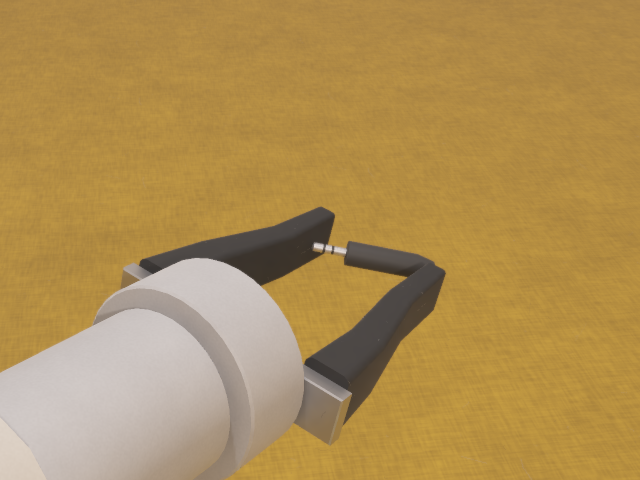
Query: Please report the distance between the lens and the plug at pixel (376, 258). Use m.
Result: 0.395 m
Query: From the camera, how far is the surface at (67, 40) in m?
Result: 1.342 m
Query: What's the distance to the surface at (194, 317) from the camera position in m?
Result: 0.286 m
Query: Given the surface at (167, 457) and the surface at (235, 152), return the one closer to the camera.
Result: The surface at (167, 457)
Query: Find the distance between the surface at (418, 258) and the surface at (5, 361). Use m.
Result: 0.398 m
